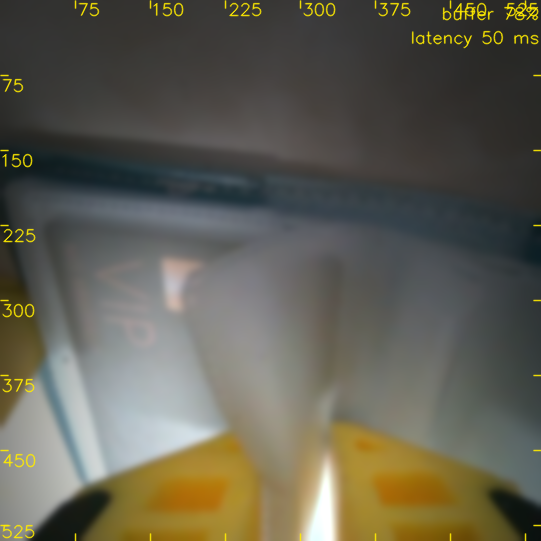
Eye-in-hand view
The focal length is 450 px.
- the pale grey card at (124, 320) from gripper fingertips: 45 mm
